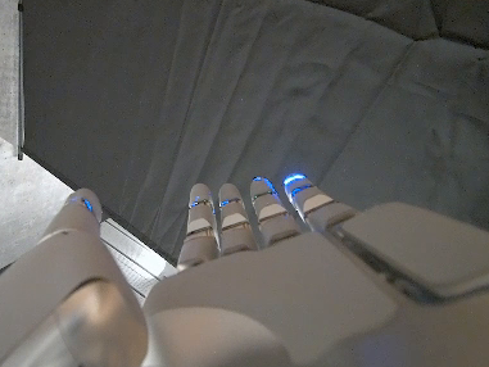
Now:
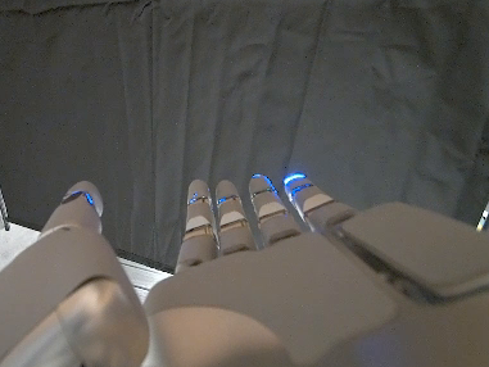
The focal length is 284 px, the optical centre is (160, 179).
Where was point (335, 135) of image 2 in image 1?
[369, 184]
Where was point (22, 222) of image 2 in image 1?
[35, 157]
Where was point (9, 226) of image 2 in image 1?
[22, 156]
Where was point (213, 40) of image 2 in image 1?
[278, 44]
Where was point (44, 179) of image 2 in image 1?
[68, 123]
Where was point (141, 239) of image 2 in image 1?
[144, 214]
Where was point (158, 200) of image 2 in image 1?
[171, 184]
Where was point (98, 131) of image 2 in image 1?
[133, 96]
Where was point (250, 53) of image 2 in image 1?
[312, 71]
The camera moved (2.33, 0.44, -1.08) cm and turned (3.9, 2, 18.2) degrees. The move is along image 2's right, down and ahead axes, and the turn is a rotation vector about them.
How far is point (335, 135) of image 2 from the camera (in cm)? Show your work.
In image 1: (369, 184)
Lens distortion: small
With the camera's turn undone = (369, 184) rotated by (-3.9, -2, -18.2) degrees = (348, 140)
Disparity in x = 348 - 335 = 13 px
Pixels from centre = 348 - 160 = 188 px
Depth = (focal length · move right - pixels from centre · move ahead) / disparity = (284 · 2.33 - 188 · (-1.08)) / 13 = (661.72 - (-203.04)) / 13 = 864.76 / 13 = 66.5 cm
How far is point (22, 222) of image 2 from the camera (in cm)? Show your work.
In image 1: (35, 157)
Lens distortion: small
With the camera's turn undone = (35, 157) rotated by (-3.9, -2, -18.2) degrees = (25, 218)
Disparity in y = 218 - 222 = -4 px, too small to triangulate
Estimated depth ≈ 124.9 cm
